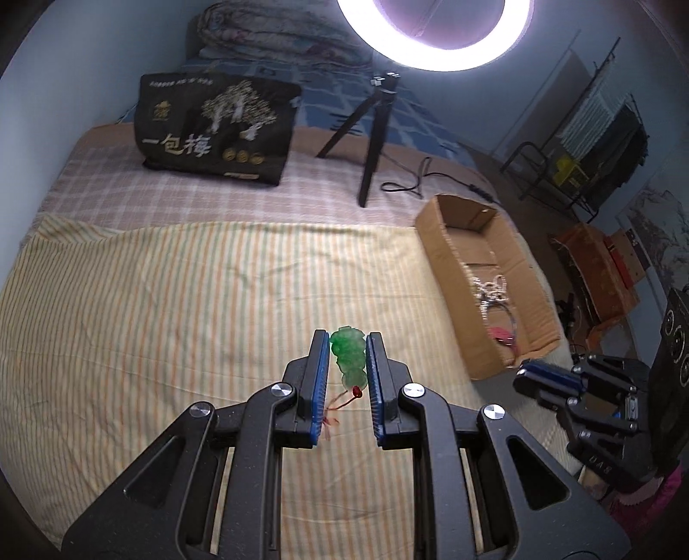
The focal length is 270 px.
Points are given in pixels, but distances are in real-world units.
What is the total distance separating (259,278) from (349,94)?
74.0 cm

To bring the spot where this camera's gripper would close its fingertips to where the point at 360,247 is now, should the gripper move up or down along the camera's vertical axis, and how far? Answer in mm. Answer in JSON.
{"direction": "up", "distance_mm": 66}

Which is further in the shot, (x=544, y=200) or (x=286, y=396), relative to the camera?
(x=544, y=200)

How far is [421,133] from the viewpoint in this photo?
701 mm

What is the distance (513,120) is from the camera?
1.54 metres

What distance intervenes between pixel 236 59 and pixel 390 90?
31.78 inches

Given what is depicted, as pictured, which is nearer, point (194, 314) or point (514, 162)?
point (194, 314)

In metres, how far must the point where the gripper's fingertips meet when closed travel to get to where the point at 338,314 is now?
0.15

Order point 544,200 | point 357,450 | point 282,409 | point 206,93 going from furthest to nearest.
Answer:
1. point 544,200
2. point 206,93
3. point 357,450
4. point 282,409

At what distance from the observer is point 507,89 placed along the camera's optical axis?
4.300 ft

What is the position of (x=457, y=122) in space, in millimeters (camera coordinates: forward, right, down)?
(1607, 823, -1093)

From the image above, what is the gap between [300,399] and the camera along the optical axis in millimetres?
77

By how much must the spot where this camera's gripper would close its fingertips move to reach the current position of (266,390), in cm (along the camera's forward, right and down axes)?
(-5.2, -2.6, 0.4)

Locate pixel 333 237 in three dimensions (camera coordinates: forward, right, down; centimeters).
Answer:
(33.0, -1.4, -4.3)

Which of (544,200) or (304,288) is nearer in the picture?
(304,288)

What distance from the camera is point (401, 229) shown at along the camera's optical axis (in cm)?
38.0

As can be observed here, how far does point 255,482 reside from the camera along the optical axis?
0.142 feet

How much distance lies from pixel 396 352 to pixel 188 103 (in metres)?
0.39

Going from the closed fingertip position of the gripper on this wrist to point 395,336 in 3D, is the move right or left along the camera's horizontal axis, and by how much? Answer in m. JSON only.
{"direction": "right", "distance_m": 0.055}

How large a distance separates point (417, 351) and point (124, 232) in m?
0.37

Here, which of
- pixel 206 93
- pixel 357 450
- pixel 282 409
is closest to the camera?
pixel 282 409

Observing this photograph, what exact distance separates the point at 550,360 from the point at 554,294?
1.07m

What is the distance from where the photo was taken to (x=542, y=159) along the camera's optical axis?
65.60 inches

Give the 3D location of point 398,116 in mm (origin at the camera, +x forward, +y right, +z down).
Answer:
(736, 170, -499)

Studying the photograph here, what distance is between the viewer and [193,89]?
9.17 inches

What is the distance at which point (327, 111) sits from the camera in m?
0.58

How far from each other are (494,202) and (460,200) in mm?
269
